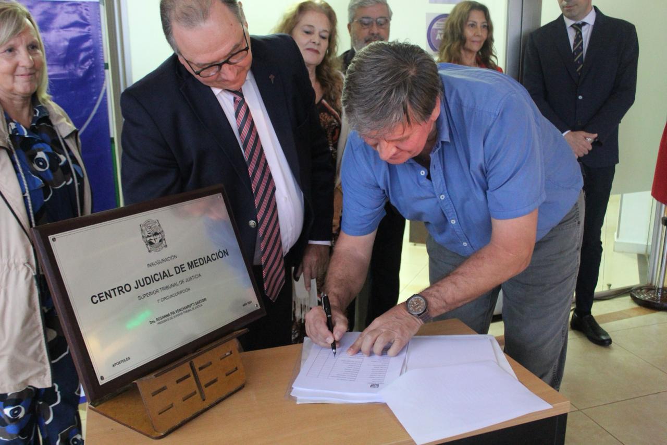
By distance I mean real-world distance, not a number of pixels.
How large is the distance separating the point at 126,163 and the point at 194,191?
44 cm

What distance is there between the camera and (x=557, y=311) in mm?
1662

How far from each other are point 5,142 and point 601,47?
2.85m

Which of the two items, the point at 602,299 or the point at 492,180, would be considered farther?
the point at 602,299

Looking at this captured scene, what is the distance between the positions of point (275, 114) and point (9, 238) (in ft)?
2.86

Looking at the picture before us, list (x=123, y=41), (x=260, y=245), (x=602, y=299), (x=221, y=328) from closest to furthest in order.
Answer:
(x=221, y=328) < (x=260, y=245) < (x=123, y=41) < (x=602, y=299)

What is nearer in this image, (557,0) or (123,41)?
(123,41)

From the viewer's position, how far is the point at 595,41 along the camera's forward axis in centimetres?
296

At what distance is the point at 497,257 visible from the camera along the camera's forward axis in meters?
1.36

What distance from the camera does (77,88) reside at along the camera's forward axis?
2.35 metres

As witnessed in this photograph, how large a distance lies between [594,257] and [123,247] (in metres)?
2.77

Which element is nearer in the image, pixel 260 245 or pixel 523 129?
pixel 523 129

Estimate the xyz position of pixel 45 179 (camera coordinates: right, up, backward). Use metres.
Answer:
(-0.92, 0.14, -1.75)

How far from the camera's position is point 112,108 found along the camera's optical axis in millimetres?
2422

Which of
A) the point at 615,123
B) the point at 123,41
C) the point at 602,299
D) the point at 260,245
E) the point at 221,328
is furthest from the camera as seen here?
the point at 602,299

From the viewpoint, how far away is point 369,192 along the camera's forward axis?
1.56m

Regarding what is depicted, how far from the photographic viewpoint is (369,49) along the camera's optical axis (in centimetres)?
123

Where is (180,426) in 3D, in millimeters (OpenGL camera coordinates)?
(-306, -406, -1094)

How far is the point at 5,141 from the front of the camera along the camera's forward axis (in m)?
1.65

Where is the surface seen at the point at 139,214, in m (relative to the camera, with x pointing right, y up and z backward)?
(-0.38, 0.02, -1.08)

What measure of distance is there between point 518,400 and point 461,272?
38 centimetres

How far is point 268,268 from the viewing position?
1644 mm

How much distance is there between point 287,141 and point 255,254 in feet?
1.16
